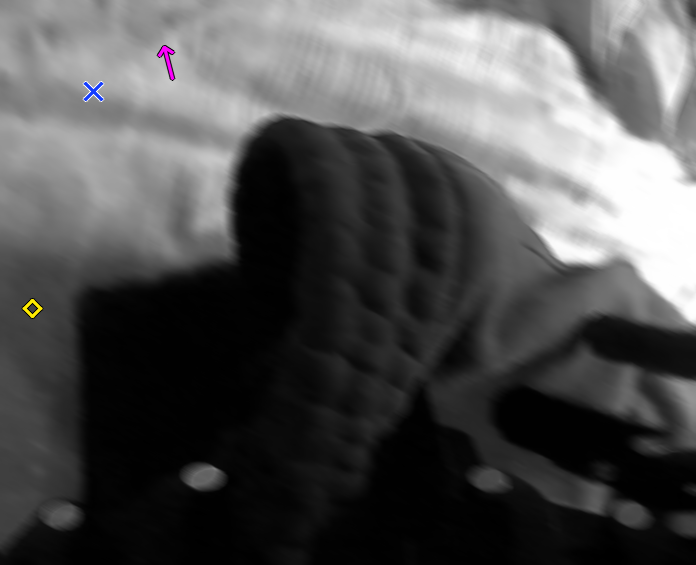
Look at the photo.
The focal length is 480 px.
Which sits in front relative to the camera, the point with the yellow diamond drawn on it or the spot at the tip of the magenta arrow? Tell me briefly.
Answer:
The point with the yellow diamond drawn on it is closest.
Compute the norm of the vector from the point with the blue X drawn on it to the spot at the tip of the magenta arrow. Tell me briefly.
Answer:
Close to 5cm.
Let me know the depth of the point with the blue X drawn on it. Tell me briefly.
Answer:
About 22cm from the camera.
